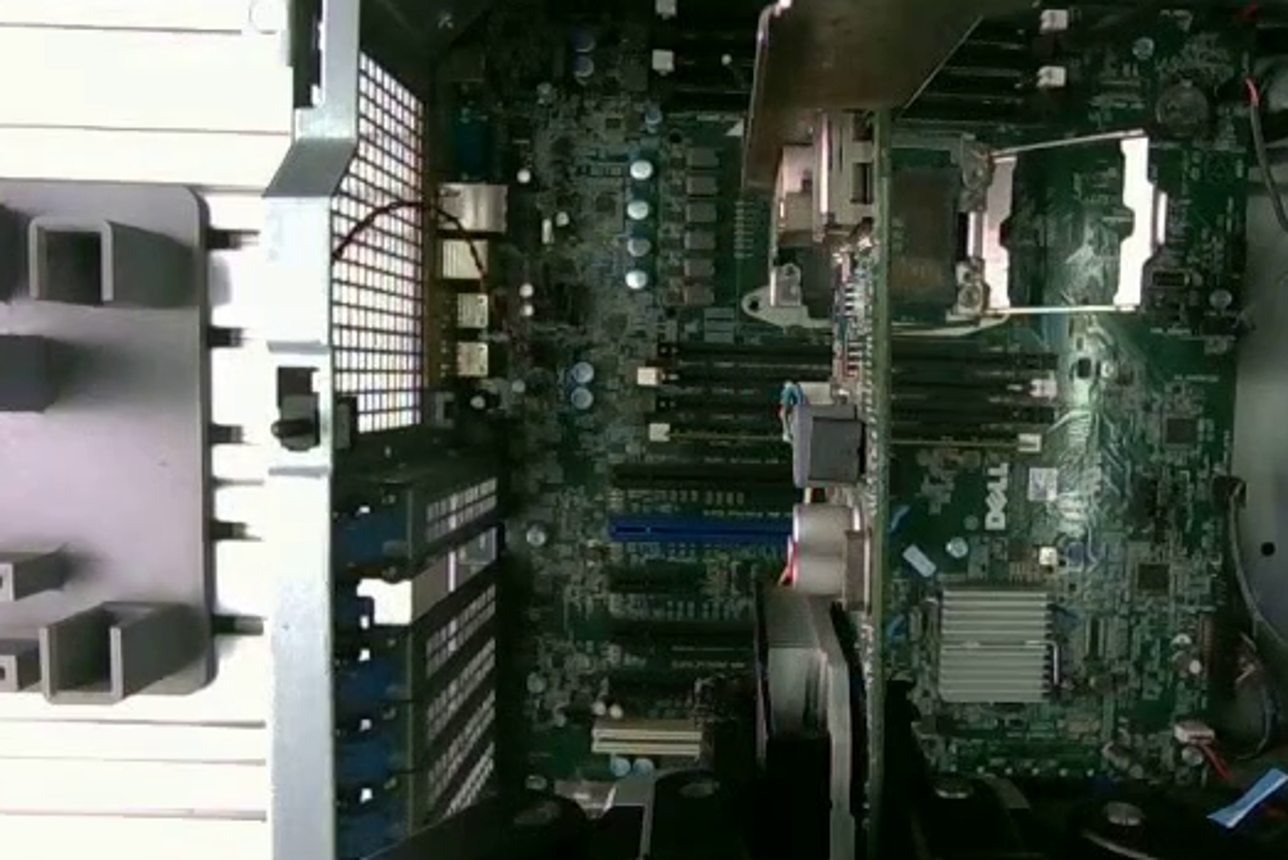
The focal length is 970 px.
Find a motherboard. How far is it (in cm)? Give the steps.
Position in the image: (1045, 269)
Endpoints: (458, 401), (1232, 404)
Span in the image = √((1232 - 458)² + (404 - 401)²) = 774 px
Real span ≈ 29.9 cm
Depth = focal length · real span / span in the image = 970 · 29.9 / 774 = 37.5 cm
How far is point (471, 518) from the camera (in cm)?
33.6
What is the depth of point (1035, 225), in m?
0.373
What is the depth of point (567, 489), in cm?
37.9
